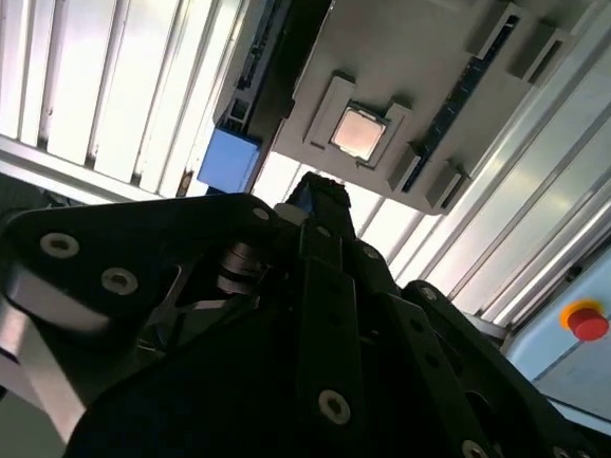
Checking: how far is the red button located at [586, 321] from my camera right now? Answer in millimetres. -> 372
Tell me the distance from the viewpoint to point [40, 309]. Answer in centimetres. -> 6.8
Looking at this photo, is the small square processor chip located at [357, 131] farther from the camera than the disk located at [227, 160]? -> Yes.
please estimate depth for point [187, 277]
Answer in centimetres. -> 9.9
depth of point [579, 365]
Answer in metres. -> 0.430
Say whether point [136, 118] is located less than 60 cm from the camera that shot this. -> Yes.
